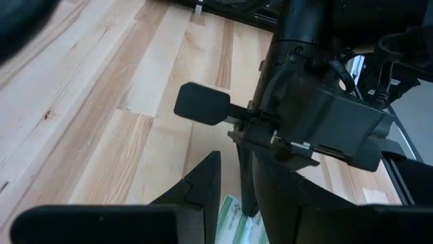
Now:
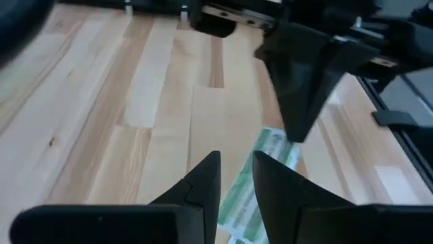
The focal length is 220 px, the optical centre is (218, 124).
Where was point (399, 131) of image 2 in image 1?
[388, 159]
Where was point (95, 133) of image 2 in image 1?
[94, 113]
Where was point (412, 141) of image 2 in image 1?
[398, 170]
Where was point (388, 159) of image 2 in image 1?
[374, 184]
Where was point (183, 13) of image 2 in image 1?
[197, 6]
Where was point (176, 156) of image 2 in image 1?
[175, 150]
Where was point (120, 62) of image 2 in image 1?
[128, 43]
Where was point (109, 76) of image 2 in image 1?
[116, 57]
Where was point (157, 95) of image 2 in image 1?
[163, 85]
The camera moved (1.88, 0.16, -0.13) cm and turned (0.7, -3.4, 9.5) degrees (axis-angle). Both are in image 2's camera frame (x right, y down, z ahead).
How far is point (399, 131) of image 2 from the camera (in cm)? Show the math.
Match in image 1: (388, 159)
Lens distortion: small
With the camera's turn undone = (388, 159) rotated by (-0.7, 3.4, -9.5) degrees = (414, 132)
Disparity in x = 414 - 399 = 15 px
Pixels from centre = 414 - 218 = 196 px
Depth = (focal length × move right - pixels from centre × move ahead) / disparity = (220 × 1.88 - 196 × (-0.13)) / 15 = (413.6 - (-25.48)) / 15 = 439.08 / 15 = 29.3 cm
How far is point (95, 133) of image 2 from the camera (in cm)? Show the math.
Match in image 1: (94, 113)
Lens distortion: small
With the camera's turn undone = (94, 113) rotated by (-0.7, 3.4, -9.5) degrees = (111, 135)
Disparity in x = 111 - 95 = 16 px
Pixels from centre = 111 - 218 = -107 px
Depth = (focal length × move right - pixels from centre × move ahead) / disparity = (220 × 1.88 - (-107) × (-0.13)) / 16 = (413.6 - 13.91) / 16 = 399.69 / 16 = 25.0 cm
